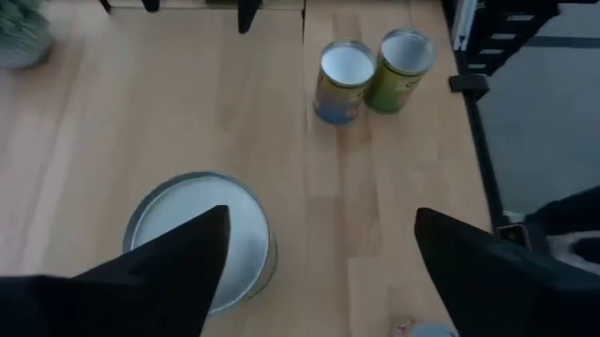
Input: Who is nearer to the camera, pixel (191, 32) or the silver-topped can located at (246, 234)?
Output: the silver-topped can located at (246, 234)
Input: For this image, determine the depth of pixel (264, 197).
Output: 24.8 cm
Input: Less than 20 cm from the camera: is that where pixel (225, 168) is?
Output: no
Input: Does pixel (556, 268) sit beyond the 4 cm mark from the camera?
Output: yes
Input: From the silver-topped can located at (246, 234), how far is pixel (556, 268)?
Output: 11.8 cm
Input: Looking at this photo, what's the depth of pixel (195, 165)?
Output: 25.4 cm
